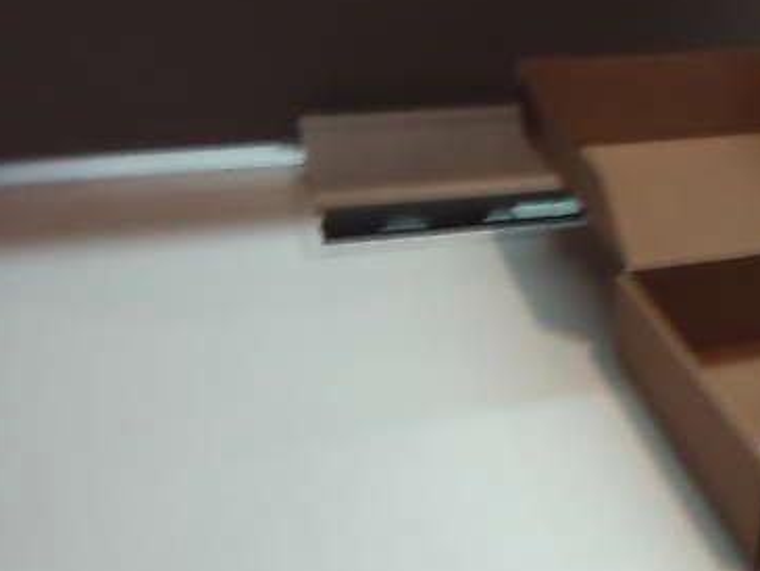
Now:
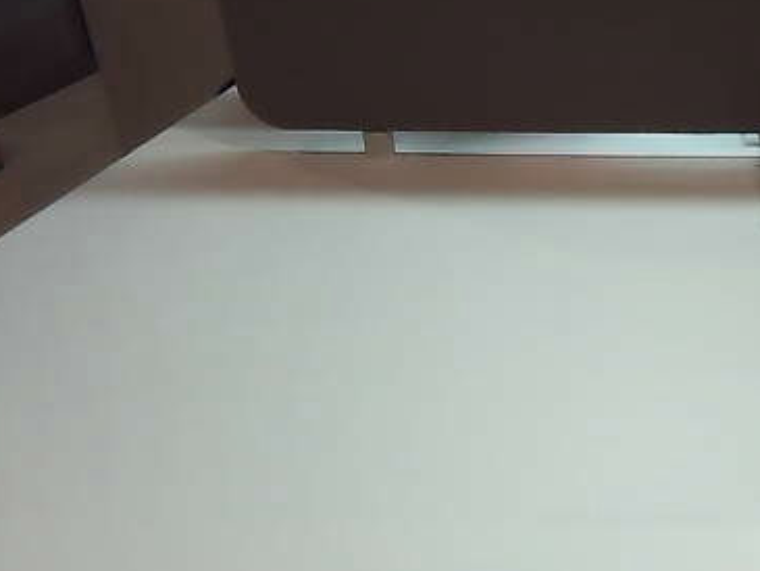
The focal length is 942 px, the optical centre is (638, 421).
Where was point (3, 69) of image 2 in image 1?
out of view
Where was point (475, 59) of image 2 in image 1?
out of view
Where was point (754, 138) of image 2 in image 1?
[283, 147]
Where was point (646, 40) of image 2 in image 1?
[133, 59]
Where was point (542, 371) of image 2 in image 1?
[52, 496]
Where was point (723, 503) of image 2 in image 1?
out of view
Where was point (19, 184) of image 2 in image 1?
out of view
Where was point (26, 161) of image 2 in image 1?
out of view
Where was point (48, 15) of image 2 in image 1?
out of view
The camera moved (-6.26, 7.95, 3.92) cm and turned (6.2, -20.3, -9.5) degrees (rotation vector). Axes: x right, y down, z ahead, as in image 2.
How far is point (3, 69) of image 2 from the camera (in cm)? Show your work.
Match in image 1: out of view, so can't triangulate
Depth by eye ≈ 311.4 cm
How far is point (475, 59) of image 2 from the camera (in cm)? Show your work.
Match in image 1: out of view, so can't triangulate
Depth by eye ≈ 71.9 cm
